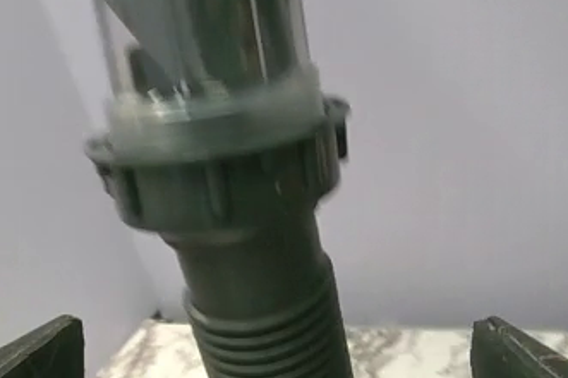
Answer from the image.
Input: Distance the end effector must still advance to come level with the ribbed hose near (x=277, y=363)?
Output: Approx. 1 cm.
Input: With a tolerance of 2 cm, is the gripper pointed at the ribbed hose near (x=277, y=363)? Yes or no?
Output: No
